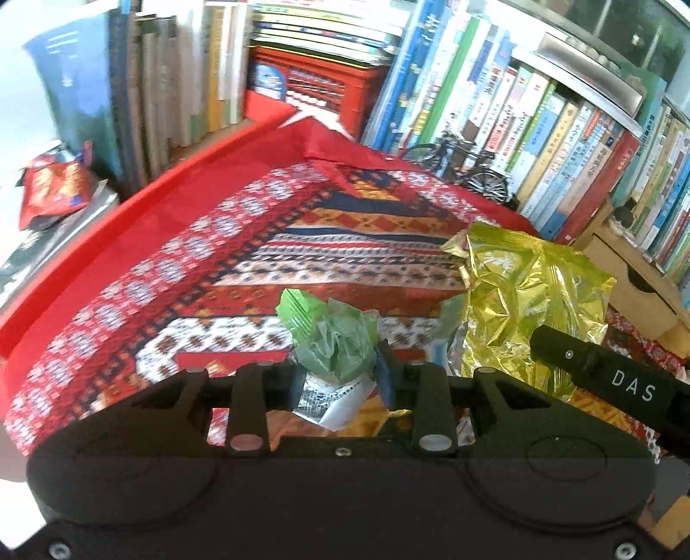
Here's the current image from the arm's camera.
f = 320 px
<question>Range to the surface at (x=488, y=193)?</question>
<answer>About 16.9 in.</answer>
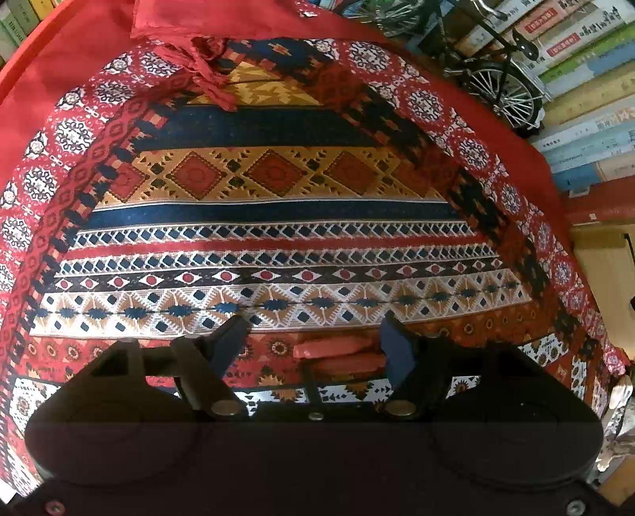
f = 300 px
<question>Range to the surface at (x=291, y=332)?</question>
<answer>About 6.5 in.</answer>
